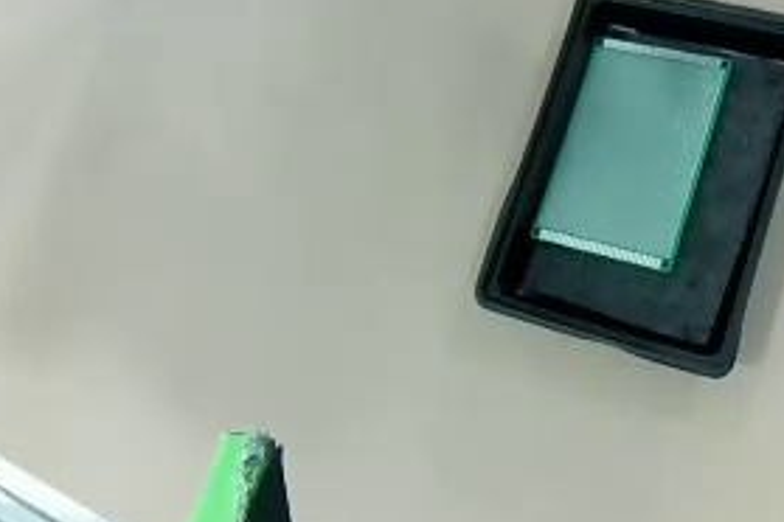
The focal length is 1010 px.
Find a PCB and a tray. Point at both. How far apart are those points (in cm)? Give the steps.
PCB: pixel (630, 155), depth ~ 53.1 cm
Tray: pixel (751, 239), depth ~ 48.9 cm
Offset across the image ~ 7.0 cm
Depth offset = 53.1 - 48.9 = 4.2 cm
Straight-line distance = sqrt(offset across the image**2 + depth offset**2) = sqrt(7.0**2 + 4.2**2) = 8.2 cm
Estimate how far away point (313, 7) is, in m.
0.638
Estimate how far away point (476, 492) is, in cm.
51.4
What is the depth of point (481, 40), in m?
0.593
